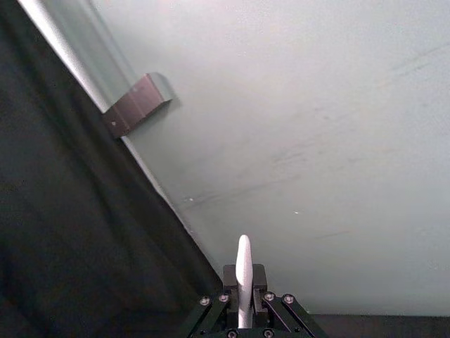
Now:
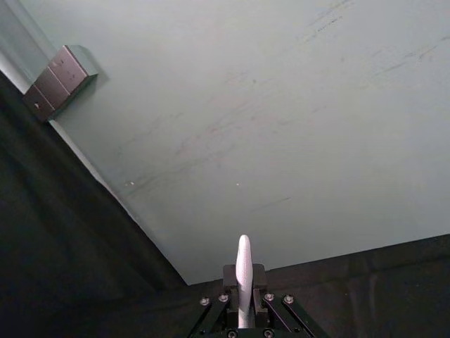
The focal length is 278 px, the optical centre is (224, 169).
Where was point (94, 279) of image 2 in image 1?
[150, 285]
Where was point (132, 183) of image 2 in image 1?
[191, 199]
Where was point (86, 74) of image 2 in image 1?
[162, 100]
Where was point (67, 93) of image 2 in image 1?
[142, 115]
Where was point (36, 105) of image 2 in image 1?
[113, 123]
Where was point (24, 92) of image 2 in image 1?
[104, 111]
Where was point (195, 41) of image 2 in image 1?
[270, 76]
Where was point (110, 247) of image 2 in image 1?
[165, 257]
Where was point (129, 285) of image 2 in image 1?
[180, 294]
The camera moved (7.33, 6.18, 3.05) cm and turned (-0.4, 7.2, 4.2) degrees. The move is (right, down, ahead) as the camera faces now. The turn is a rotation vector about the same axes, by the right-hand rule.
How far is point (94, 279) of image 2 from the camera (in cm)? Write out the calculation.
Match in image 1: (150, 285)
Lens distortion: small
Without the rotation = (150, 285) rotated by (0.4, -7.2, -4.2) degrees = (121, 294)
Disparity in x = 121 − 94 = 27 px
Pixels from centre = 121 − 224 = -103 px
Depth = (focal length × move right − pixels from centre × move ahead) ÷ disparity = (278 × 7.33 − (-103) × 3.05) ÷ 27 = (2037.74 − (-314.15)) ÷ 27 = 2351.89 ÷ 27 = 87.1 cm
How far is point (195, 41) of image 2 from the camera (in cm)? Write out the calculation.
Match in image 1: (270, 76)
Lens distortion: small
Without the rotation = (270, 76) rotated by (0.4, -7.2, -4.2) degrees = (228, 73)
Disparity in x = 228 − 195 = 33 px
Pixels from centre = 228 − 224 = 4 px
Depth = (focal length × move right − pixels from centre × move ahead) ÷ disparity = (278 × 7.33 − 4 × 3.05) ÷ 33 = (2037.74 − 12.2) ÷ 33 = 2025.54 ÷ 33 = 61.4 cm
